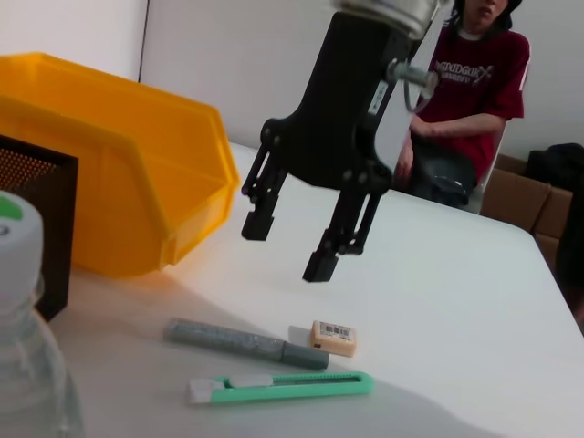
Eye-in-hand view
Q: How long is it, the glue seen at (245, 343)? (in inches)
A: about 4.4 inches
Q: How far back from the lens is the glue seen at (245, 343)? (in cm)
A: about 37.5 centimetres
